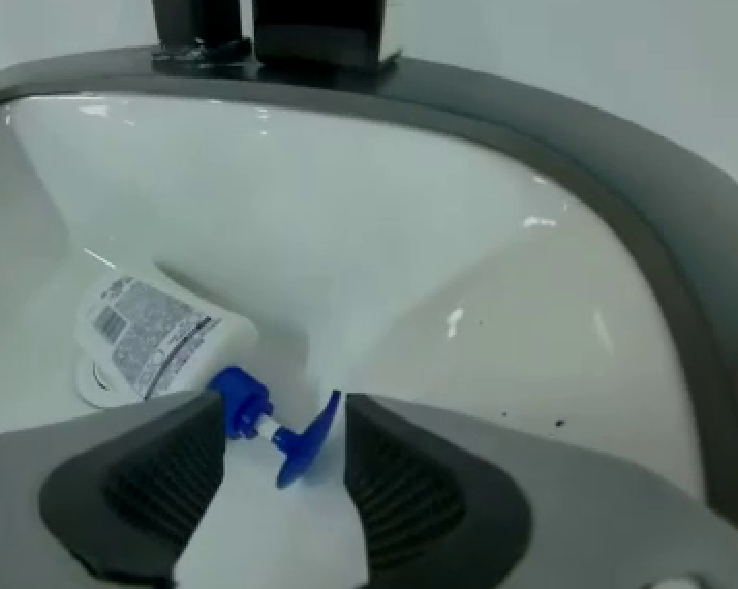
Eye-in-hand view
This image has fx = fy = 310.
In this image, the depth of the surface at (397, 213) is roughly 13.9 centimetres.
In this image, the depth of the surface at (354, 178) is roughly 13.4 centimetres.
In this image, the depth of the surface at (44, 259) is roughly 17.3 centimetres.
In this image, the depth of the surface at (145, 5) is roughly 14.9 centimetres.
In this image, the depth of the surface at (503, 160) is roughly 11.2 centimetres.
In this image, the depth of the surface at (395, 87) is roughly 11.9 centimetres.
